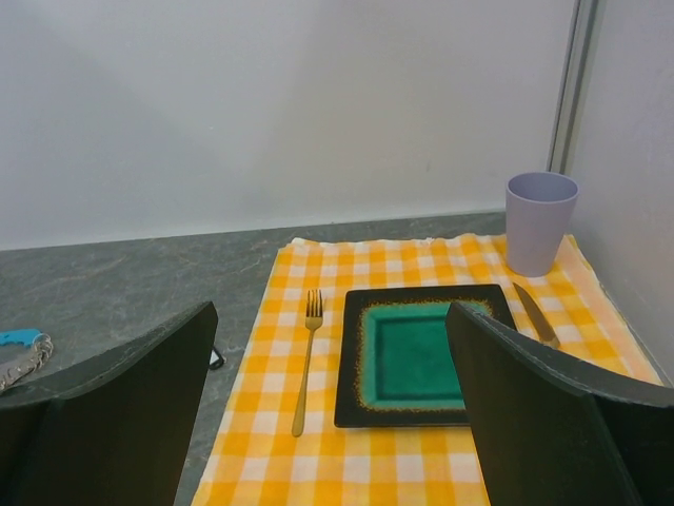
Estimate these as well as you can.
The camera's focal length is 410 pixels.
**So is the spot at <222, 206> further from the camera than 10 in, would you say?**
Yes.

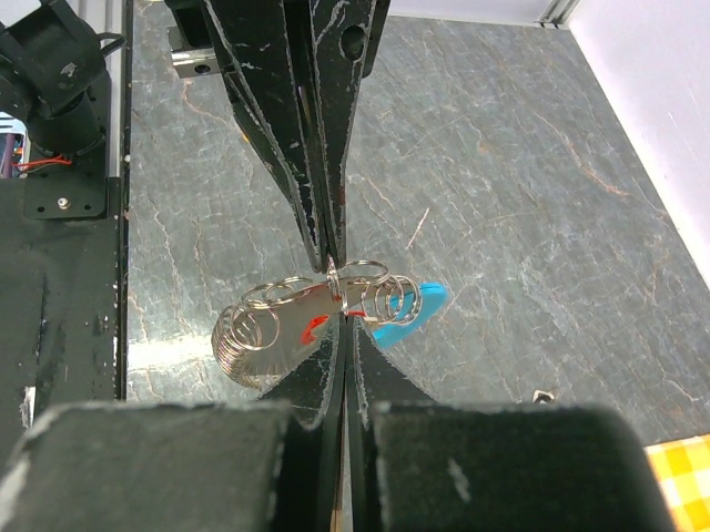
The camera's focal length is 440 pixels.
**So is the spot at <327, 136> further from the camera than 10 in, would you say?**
No.

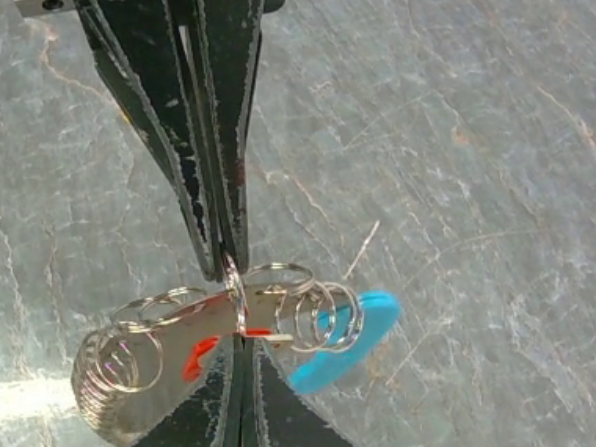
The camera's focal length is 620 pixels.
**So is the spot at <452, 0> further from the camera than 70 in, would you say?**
No.

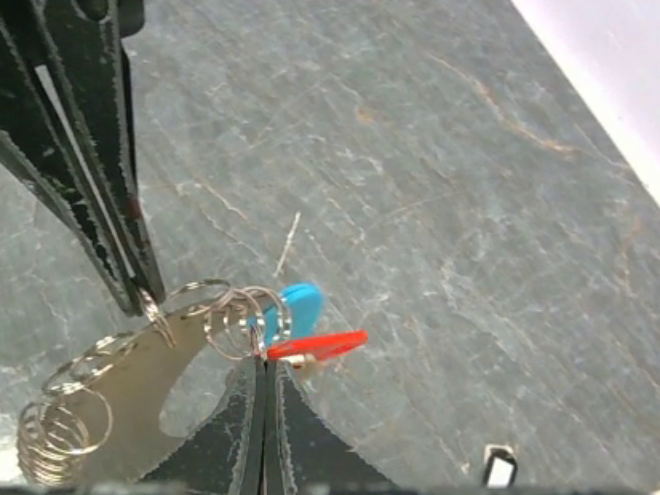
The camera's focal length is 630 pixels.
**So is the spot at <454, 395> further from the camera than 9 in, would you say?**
Yes.

